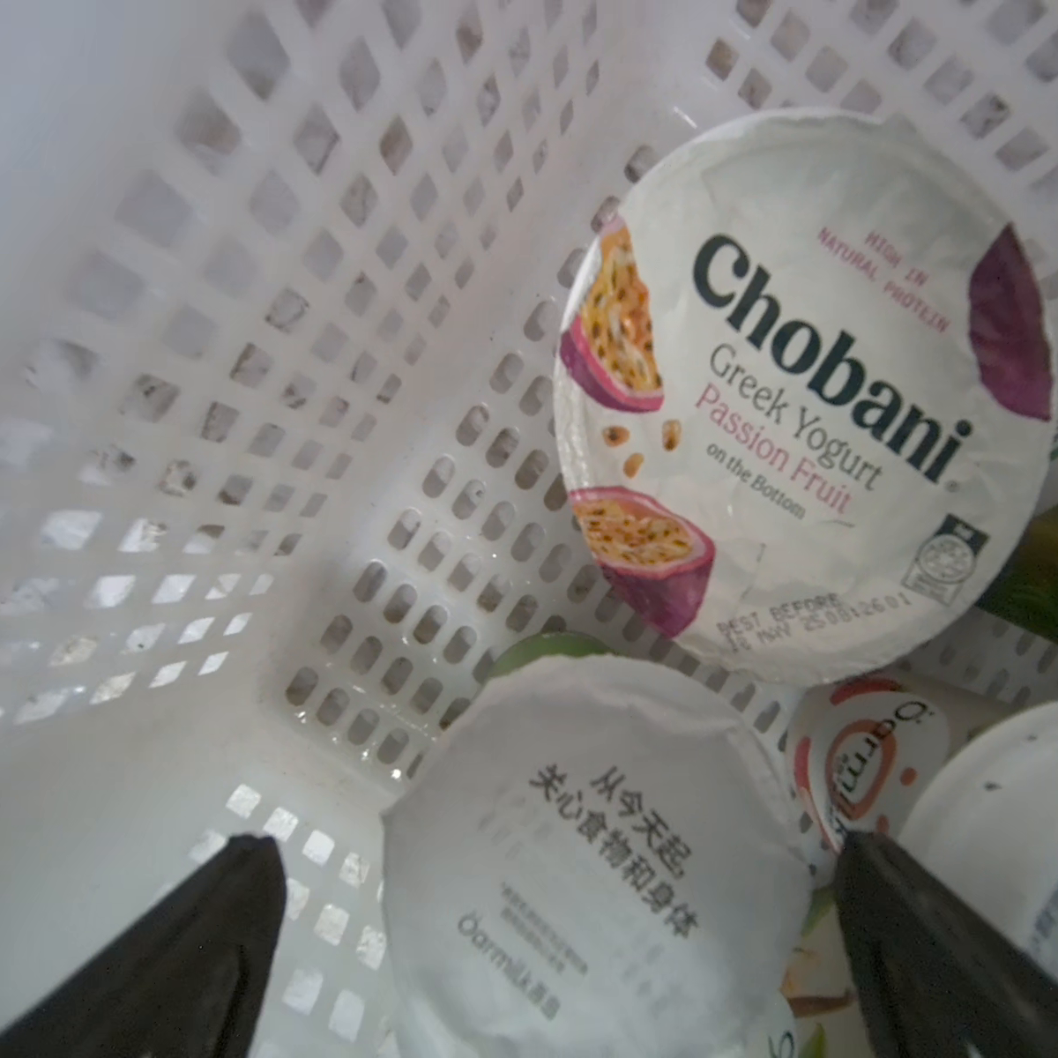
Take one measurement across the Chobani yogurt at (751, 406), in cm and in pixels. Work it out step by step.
Physical size ≈ 9.4 cm
Edge pixels: (559, 446), (1048, 345)
Size in the image = √((1048 − 559)² + (446 − 345)²) = 499 px
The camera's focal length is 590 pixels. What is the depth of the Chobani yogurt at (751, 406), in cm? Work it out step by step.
Depth = focal length × physical size / size in the image = 590 × 9.4 / 499 = 11.1 cm
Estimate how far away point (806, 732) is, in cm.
17.1
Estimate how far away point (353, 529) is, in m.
0.16
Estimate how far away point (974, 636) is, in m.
0.18
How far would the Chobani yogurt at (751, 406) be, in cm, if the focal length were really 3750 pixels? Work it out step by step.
Depth = focal length × physical size / size in the image = 3750 × 9.4 / 499 = 70.6 cm
